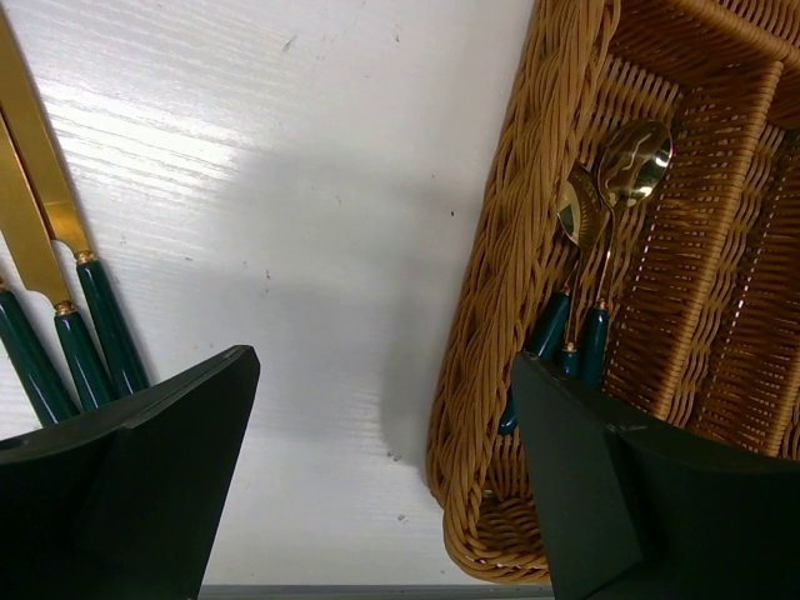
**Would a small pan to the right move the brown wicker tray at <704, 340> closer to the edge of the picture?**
No

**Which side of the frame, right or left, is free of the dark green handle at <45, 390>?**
Right

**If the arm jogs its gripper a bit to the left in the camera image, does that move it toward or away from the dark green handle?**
Toward

